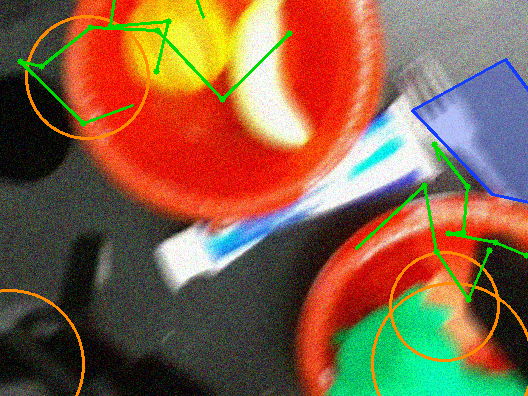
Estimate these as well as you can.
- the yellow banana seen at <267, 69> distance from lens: 37.6 cm
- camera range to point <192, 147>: 41.5 cm
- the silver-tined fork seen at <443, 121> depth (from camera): 42.8 cm
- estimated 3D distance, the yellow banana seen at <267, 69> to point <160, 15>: 6.6 cm
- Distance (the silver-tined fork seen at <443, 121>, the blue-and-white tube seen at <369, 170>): 5.4 cm
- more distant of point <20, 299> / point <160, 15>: point <20, 299>
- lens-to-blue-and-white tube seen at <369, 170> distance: 41.9 cm
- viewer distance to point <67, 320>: 11.3 cm
